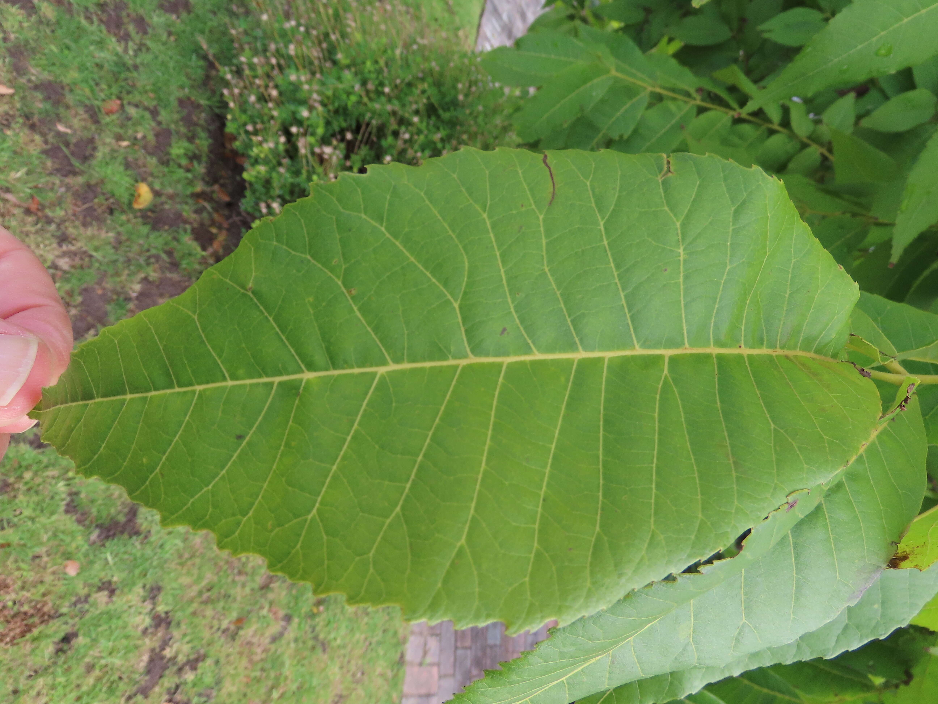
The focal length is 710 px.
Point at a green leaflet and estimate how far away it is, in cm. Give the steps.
Pixel: (483, 380)
Edges: (44, 431), (843, 341)
Size in pixels = √((843 − 44)² + (431 − 341)²) = 804 px
Actual size ≈ 17.2 cm
Distance = focal length × actual size / size in pixels = 710 × 17.2 / 804 = 15.2 cm
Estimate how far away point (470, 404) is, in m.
0.15
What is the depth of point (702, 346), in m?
0.17
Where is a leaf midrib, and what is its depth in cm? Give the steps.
Pixel: (469, 358)
Edges: (41, 409), (829, 358)
Size in pixels = √((829 − 41)² + (409 − 358)²) = 790 px
Actual size ≈ 17.5 cm
Distance = focal length × actual size / size in pixels = 710 × 17.5 / 790 = 15.7 cm
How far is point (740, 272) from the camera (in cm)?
16.9
